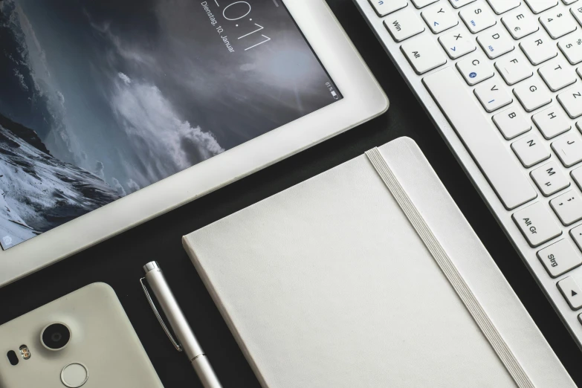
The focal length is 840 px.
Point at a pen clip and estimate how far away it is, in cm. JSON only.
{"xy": [159, 317], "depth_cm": 47.7}
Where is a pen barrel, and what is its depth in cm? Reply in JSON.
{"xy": [174, 314], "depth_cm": 47.0}
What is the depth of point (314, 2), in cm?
52.8
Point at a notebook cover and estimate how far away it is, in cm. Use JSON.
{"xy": [365, 286], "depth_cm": 46.0}
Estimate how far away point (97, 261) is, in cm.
48.7
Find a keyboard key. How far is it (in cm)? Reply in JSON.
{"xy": [479, 138], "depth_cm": 49.1}
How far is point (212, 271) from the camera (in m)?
0.461
